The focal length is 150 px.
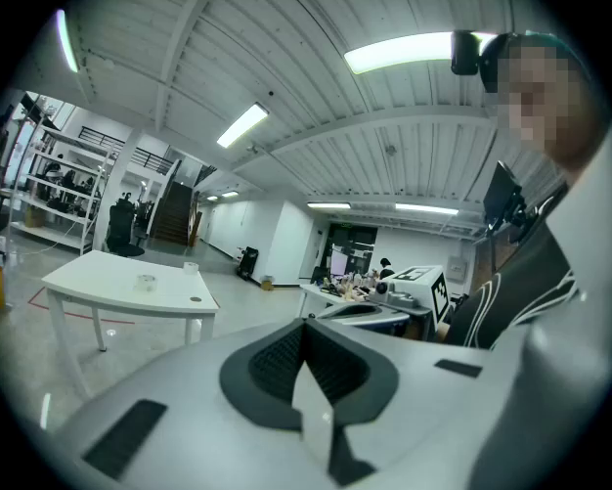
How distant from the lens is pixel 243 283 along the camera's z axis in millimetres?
2799

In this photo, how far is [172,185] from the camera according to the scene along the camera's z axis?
147.53 inches

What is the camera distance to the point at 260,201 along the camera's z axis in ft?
11.059

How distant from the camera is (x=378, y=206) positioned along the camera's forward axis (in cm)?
288.0

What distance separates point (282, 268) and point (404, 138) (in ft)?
9.842

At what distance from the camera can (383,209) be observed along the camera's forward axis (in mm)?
2879

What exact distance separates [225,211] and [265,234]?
225.6 centimetres

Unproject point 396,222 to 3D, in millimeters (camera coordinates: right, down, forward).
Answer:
(2094, -525, 3094)

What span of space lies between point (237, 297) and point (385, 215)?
10.482 ft

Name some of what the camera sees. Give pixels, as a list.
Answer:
- tape roll [146,283]

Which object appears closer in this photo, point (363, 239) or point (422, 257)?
point (422, 257)

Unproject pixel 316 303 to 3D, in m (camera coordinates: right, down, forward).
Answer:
(0.192, 1.098, 2.636)

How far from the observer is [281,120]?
54.28 inches

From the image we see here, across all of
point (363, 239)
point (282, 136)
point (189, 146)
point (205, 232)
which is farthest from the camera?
point (205, 232)

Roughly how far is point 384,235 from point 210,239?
5.325 meters

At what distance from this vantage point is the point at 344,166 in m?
1.971

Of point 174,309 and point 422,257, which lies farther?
point 422,257

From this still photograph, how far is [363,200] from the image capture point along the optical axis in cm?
256.0
